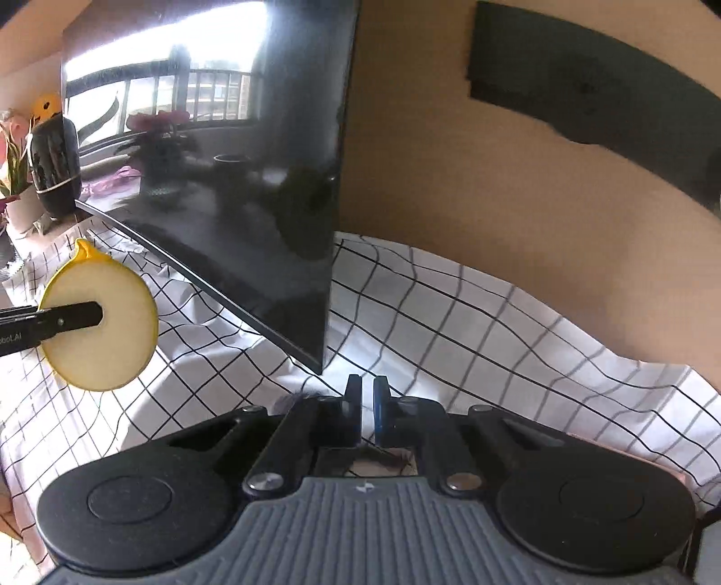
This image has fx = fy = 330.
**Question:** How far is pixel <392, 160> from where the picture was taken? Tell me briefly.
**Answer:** The depth is 28.8 cm.

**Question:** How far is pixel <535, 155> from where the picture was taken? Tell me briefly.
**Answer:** The depth is 21.7 cm.

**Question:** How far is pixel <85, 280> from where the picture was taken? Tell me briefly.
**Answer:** The depth is 19.1 cm.

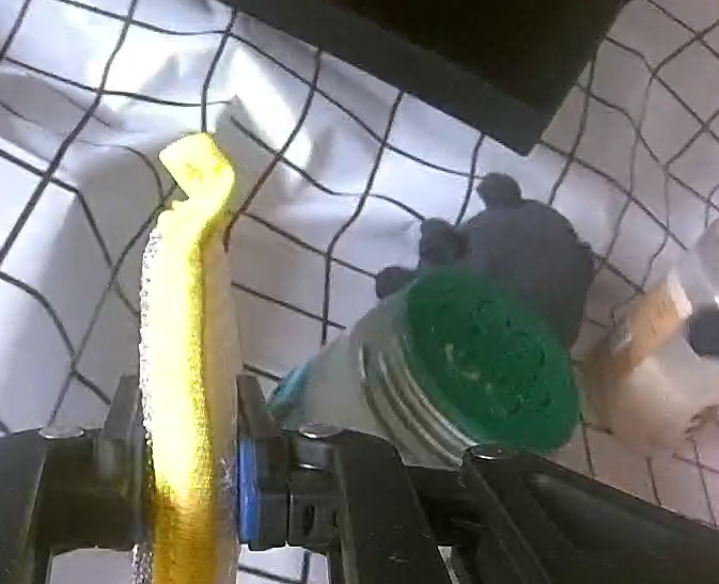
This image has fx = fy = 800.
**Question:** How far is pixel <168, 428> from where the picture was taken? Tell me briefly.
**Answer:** The depth is 11.2 cm.

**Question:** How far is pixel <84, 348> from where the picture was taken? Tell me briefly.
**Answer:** The depth is 22.6 cm.

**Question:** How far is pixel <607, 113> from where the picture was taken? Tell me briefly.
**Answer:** The depth is 41.5 cm.

